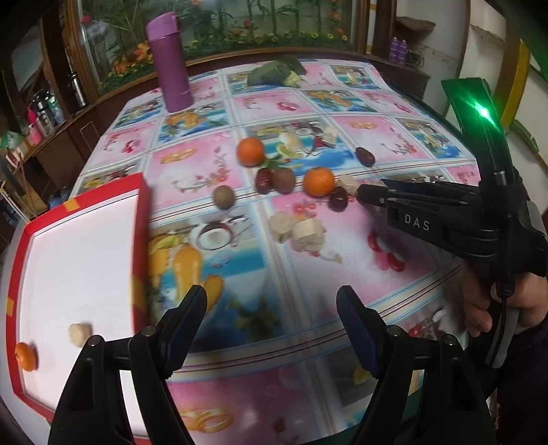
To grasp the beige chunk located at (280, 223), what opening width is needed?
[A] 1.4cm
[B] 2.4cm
[B] 2.4cm
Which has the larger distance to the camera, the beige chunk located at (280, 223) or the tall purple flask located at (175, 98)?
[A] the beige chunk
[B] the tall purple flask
[B] the tall purple flask
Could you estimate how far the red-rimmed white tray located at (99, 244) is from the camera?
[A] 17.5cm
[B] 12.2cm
[A] 17.5cm
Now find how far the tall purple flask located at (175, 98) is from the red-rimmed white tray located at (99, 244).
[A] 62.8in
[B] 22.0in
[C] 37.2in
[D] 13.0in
[D] 13.0in
